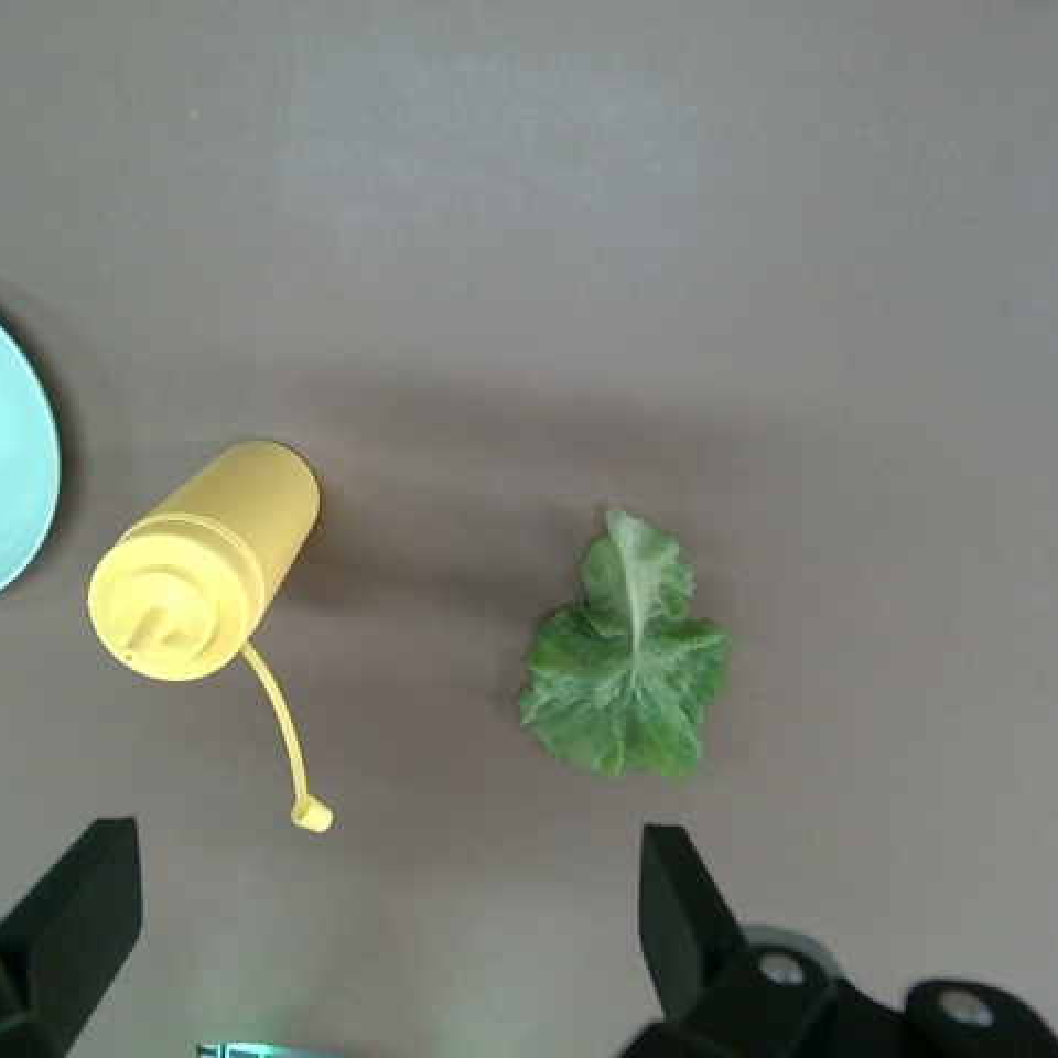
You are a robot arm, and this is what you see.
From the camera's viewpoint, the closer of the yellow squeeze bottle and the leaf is the yellow squeeze bottle.
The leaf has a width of 11.0 cm.
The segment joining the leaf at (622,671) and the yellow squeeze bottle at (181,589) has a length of 26.6 cm.
